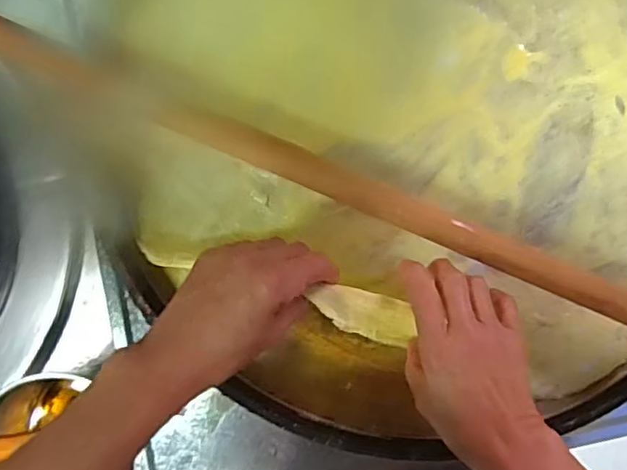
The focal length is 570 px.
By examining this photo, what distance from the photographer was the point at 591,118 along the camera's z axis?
43.0cm

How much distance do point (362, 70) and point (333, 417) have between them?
27.5 cm

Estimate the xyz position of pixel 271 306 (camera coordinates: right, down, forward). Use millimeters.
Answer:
(-21, 40, 338)

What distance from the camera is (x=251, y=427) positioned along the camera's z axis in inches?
19.99

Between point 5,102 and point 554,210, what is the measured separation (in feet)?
1.86

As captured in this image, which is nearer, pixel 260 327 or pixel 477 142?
pixel 260 327

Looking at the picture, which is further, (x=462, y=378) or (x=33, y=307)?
(x=33, y=307)

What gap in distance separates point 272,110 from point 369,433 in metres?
0.26

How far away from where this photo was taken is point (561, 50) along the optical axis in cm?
43.4

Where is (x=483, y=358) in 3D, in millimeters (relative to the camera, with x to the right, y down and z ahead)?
(106, 76, 344)

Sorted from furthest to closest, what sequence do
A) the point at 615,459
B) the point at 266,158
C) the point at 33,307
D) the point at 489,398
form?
the point at 615,459
the point at 33,307
the point at 266,158
the point at 489,398

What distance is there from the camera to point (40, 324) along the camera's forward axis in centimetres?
69.6

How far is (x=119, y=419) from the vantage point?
31.6 cm

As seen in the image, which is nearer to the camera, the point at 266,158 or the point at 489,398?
the point at 489,398

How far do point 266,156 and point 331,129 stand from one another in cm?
7.2

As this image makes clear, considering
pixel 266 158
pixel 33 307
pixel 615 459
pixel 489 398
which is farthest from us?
pixel 615 459

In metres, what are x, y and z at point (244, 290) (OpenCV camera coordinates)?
(-0.036, 0.031, 0.337)

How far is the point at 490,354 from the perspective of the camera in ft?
1.13

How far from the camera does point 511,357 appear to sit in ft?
1.14

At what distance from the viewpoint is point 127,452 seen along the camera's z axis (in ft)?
1.05

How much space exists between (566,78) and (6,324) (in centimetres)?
64.0

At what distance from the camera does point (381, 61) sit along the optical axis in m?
0.46

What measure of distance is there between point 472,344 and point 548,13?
28.1 centimetres
